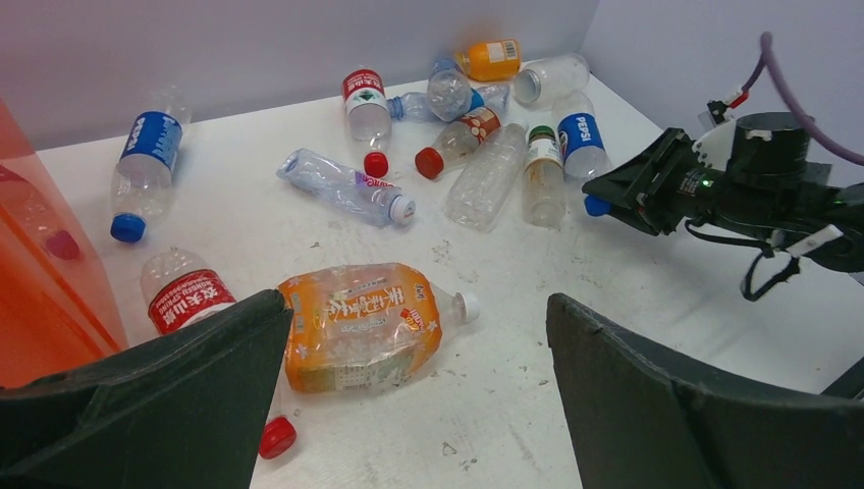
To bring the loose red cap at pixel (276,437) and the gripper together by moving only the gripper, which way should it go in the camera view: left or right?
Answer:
left
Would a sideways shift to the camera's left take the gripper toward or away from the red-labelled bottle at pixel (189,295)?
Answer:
toward
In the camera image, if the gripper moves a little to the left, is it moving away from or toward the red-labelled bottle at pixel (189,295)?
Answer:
toward
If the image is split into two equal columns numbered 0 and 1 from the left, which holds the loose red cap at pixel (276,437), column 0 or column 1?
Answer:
column 0
